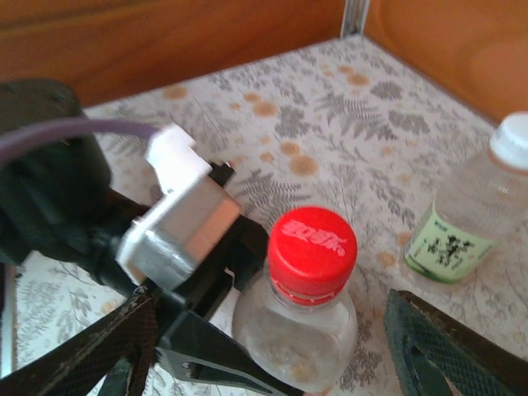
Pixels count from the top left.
Q1. If I put my fingers on the left side of the white cap at pixel (508, 142), from the camera's view, are they between the white cap at pixel (508, 142) and the short bottle at pixel (307, 247)?
A1. yes

Q2. Suppose someone stood far beyond both objects, looking straight back toward the camera. Which would be nearer to them, the white cap at pixel (508, 142) or the short bottle at pixel (307, 247)?
A2. the white cap

Q3. If a sideways scanning beam hits the white cap at pixel (508, 142) after the short bottle at pixel (307, 247), is it travelling toward the right or left?
A3. right

